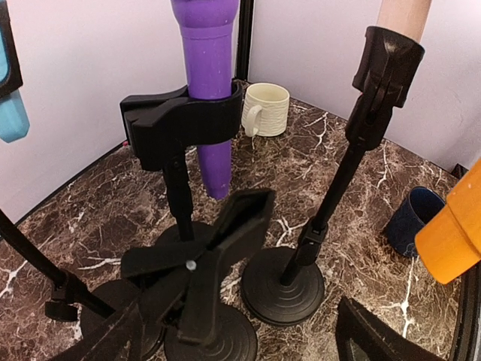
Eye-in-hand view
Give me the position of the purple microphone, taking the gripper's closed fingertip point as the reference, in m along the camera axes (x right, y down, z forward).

(-0.019, -0.151, 0.042)

